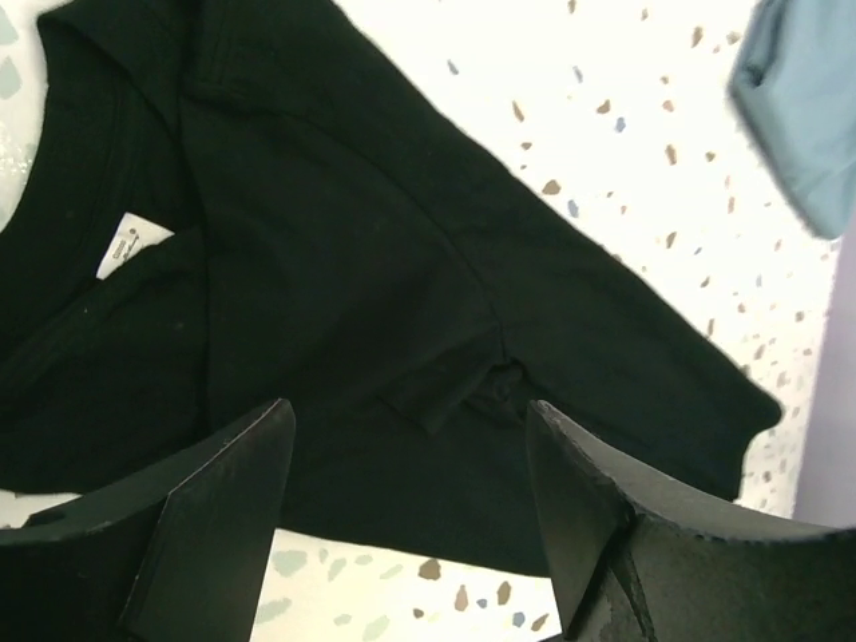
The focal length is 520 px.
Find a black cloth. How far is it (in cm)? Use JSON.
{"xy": [357, 268], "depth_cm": 27.1}
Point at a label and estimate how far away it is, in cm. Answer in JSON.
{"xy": [138, 233], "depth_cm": 21.8}
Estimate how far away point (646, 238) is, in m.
0.424
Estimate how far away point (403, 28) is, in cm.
27.7
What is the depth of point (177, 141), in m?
0.220
